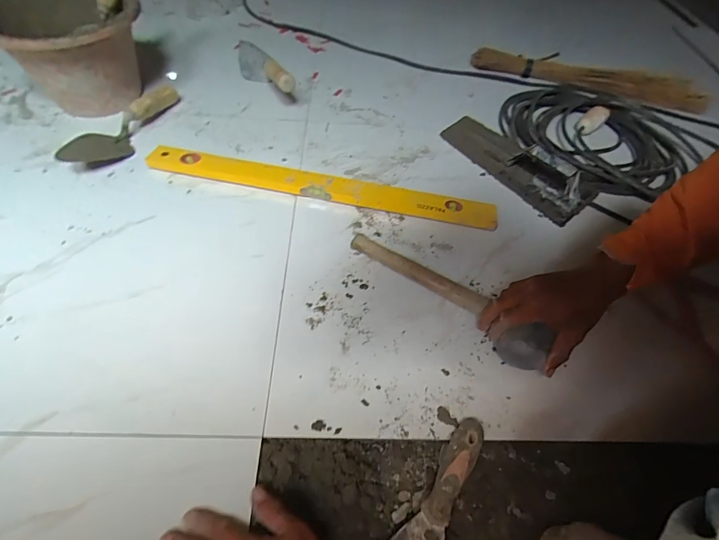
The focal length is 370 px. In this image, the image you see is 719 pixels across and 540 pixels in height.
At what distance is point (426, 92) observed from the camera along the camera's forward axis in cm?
90.0

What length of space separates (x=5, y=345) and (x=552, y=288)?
670 mm

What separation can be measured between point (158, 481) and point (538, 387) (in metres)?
0.45

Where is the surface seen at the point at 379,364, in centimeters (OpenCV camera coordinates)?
(2.6, 12.0, 47.2)

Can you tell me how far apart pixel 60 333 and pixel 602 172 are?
90.1 centimetres

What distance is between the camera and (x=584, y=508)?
417mm

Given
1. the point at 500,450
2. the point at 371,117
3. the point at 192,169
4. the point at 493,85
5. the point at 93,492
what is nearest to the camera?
the point at 93,492

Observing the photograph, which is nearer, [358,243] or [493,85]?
[358,243]

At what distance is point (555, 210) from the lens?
25.89 inches

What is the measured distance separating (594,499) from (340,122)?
0.75 metres

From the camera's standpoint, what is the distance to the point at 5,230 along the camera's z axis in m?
0.56

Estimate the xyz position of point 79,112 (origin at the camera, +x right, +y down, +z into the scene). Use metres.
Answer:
(-0.547, -0.307, 0.727)

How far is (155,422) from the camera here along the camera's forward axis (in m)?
0.41

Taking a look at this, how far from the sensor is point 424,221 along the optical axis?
0.62 meters

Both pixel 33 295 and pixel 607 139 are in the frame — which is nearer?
pixel 33 295

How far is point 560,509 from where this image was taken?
1.371 ft

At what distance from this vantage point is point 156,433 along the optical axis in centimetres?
41.0

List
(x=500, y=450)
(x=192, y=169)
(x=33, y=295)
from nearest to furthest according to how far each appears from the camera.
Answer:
(x=500, y=450), (x=33, y=295), (x=192, y=169)

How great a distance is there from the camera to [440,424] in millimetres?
434

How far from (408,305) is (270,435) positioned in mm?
243

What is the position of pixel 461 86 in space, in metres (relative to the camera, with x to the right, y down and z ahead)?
(0.241, -0.432, 0.874)

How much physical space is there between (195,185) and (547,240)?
0.60 m

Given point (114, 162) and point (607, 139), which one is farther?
point (607, 139)
